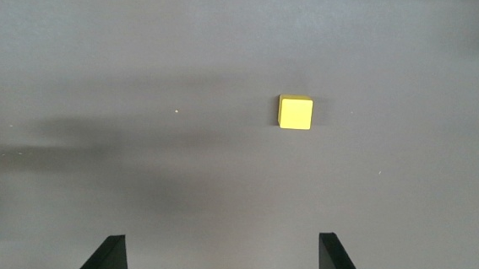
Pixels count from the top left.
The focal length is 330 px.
From the tips of the fingers, how far forward along the approach axis is the small bright yellow cube at (294, 107)? No need to be exact. Tell me briefly.
38 cm forward.

If the gripper were to line up with the small bright yellow cube at (294, 107), would it shift left or right? Tell me briefly.
Right, I think.

quick one: wrist camera frame, up or down for the fingers to point at the small bright yellow cube at (294, 107)
Tell me briefly.
Up, toward the small bright yellow cube at (294, 107).

